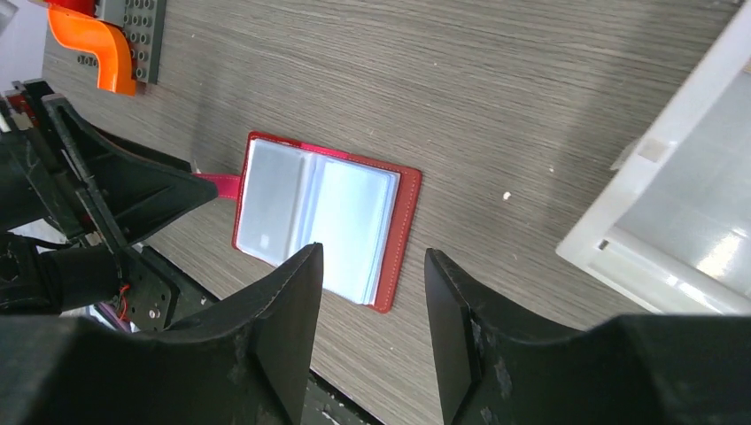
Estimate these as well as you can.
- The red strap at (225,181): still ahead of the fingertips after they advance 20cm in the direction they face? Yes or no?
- no
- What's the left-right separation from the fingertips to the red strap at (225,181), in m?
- left 0.129m
